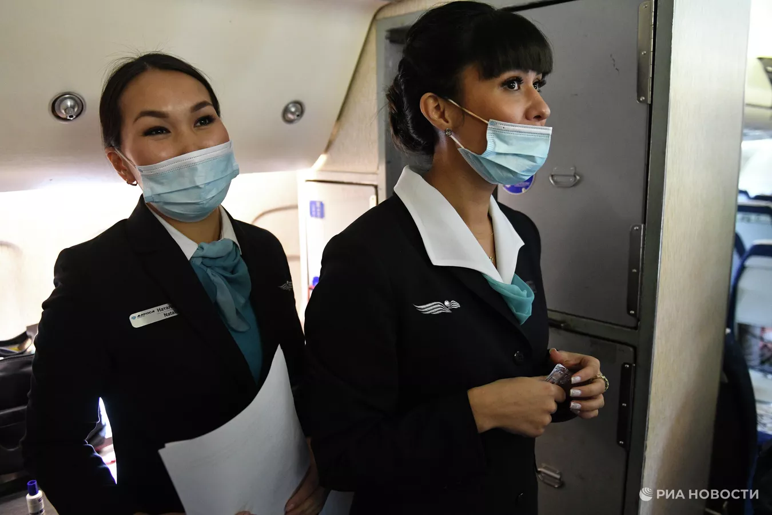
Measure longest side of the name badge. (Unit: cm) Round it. 6 cm
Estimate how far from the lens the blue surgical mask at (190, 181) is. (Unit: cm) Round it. 111 cm
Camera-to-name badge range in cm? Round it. 104 cm
